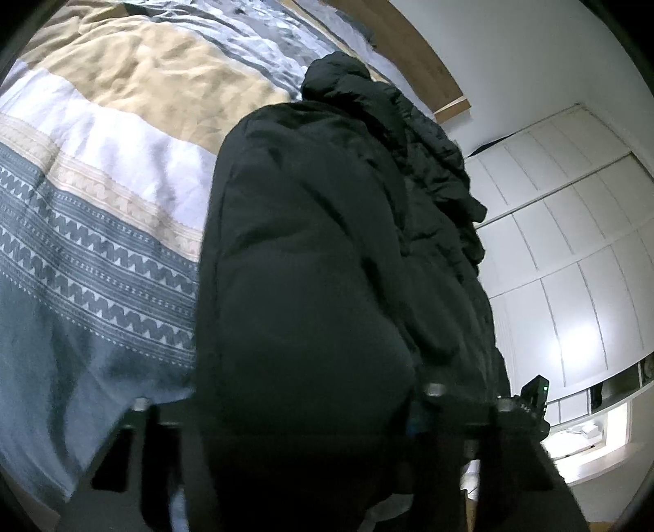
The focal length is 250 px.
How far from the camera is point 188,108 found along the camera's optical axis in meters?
0.143

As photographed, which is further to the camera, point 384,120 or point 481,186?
point 481,186

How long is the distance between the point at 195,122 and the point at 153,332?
0.494ft

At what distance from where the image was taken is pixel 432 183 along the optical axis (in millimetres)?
301

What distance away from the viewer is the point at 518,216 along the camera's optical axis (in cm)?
136.9

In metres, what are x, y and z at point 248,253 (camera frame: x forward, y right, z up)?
(0.098, -0.030, 0.010)

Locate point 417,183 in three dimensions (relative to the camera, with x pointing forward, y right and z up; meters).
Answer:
(0.282, 0.116, 0.115)

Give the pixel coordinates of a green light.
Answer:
(545, 388)

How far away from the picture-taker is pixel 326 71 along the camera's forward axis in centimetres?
24.8

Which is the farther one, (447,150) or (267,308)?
(447,150)

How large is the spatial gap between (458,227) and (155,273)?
0.379m

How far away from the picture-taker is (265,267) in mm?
95

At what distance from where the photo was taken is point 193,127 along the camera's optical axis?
14.0cm

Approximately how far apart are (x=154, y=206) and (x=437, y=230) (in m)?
0.247

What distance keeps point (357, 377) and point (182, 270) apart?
95 millimetres

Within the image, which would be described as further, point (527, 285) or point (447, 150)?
point (527, 285)

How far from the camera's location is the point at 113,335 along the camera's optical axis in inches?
3.01

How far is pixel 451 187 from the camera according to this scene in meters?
0.311
